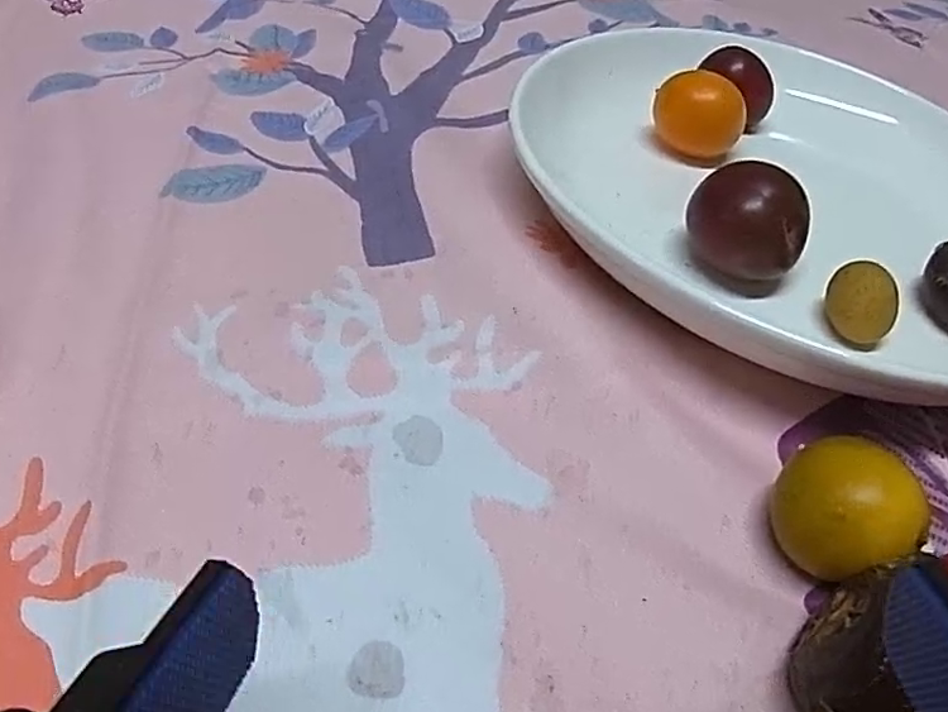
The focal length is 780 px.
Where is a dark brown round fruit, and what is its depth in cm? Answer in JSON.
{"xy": [745, 215], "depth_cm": 24.4}
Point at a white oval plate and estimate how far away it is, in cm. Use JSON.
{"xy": [899, 175], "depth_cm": 35.6}
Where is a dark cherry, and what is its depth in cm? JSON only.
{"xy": [731, 61], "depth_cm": 34.0}
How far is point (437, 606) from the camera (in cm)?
17.2
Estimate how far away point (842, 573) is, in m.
0.176
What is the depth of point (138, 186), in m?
0.267
